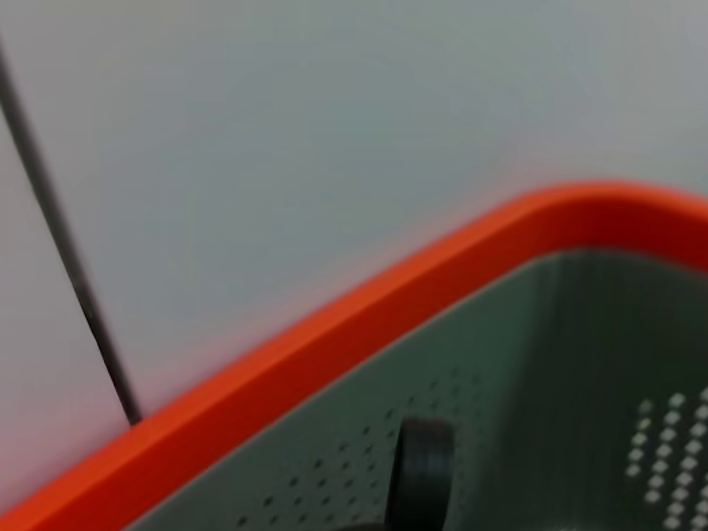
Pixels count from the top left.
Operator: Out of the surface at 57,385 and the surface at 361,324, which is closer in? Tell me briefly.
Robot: Pretty sure it's the surface at 57,385.
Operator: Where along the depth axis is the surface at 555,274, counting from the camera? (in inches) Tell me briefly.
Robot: Looks like 11.7 inches.
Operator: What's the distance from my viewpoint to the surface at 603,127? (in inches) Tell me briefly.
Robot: That's 12.1 inches.
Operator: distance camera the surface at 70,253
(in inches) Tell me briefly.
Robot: 7.5 inches or so.
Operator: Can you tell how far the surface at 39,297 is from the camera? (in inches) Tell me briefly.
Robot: Around 7.6 inches.
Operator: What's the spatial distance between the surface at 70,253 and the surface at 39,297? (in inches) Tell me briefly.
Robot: I get 0.5 inches.
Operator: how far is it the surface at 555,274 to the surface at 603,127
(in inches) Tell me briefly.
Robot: Best guess: 2.3 inches.
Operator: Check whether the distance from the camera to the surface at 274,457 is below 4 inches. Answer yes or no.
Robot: no
